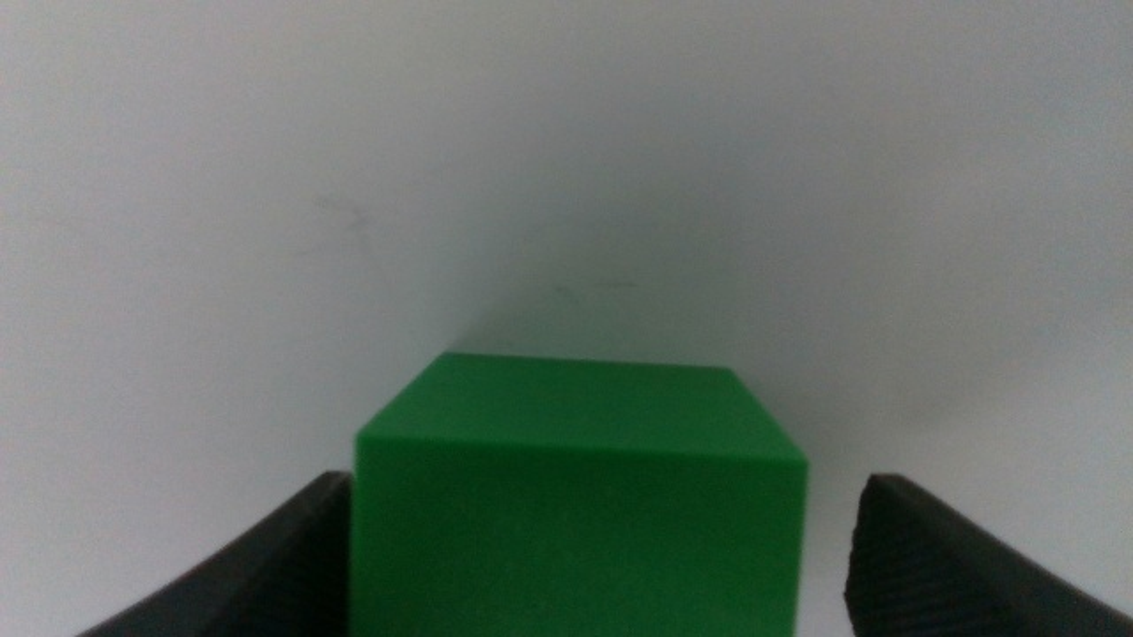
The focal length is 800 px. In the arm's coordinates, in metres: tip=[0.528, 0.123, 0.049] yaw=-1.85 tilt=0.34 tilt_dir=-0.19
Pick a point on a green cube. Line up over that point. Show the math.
Green cube: at (583, 496)
Spot straight below the gripper: (603, 538)
Error right in the picture: about -0.003 m
Error up in the picture: about 0.013 m
Picture right, in the arm's axes = (cos(yaw), sin(yaw)) = (cos(-1.85), sin(-1.85)) = (-0.276, -0.961)
Picture up, in the arm's axes = (-sin(yaw), cos(yaw)) = (0.961, -0.276)
Move = error right * picture right + error up * picture up = -0.003 * (-0.276, -0.961) + 0.013 * (0.961, -0.276) = (0.013, -0.001) m
Target = tip + move = (0.528, 0.123) + (0.013, -0.001) = (0.541, 0.122) m
Distance to move = sqrt(0.013^2 + (-0.001)^2) = 0.013 m
Already lined up (within 0.02 m)? 0.013 < 0.02, so yes
